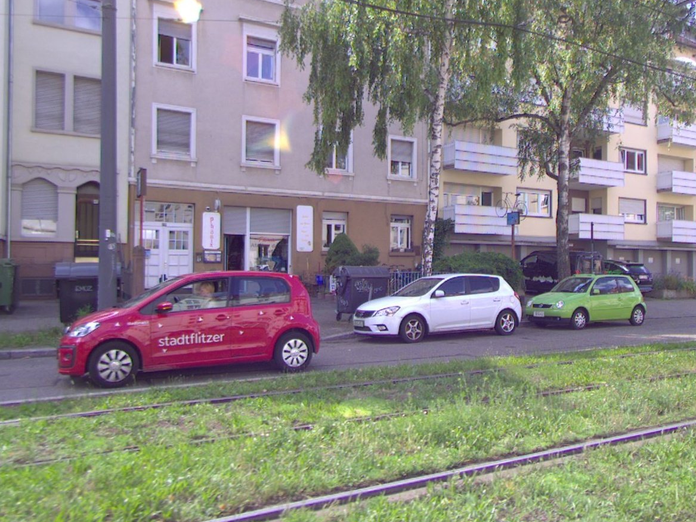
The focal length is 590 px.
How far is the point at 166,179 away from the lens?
21880 millimetres

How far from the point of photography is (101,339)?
773 centimetres

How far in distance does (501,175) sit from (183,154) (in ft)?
49.9

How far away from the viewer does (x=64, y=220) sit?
67.4ft

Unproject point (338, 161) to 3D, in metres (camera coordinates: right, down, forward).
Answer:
(-0.38, -4.14, 25.52)

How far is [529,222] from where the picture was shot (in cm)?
2969

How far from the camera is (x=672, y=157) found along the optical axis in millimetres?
35620

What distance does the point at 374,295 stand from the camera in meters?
13.2

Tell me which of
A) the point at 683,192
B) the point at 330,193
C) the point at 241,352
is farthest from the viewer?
the point at 683,192

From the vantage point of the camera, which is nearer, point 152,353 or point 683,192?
point 152,353

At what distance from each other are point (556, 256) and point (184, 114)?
46.9 feet

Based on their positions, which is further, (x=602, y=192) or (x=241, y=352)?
(x=602, y=192)

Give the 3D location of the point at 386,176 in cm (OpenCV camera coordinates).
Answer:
(175, -358, 2595)

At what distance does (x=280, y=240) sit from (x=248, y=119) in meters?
5.04

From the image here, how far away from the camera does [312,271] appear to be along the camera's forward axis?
892 inches

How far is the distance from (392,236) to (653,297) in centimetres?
1240

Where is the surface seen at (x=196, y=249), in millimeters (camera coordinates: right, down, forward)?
(-5620, -441, 22522)

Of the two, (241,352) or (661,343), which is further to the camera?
(661,343)

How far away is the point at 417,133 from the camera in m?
26.7

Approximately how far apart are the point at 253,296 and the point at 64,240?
1329 cm

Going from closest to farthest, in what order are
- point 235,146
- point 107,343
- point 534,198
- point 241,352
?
1. point 107,343
2. point 241,352
3. point 235,146
4. point 534,198

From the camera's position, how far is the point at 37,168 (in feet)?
66.1

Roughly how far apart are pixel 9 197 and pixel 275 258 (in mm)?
9341
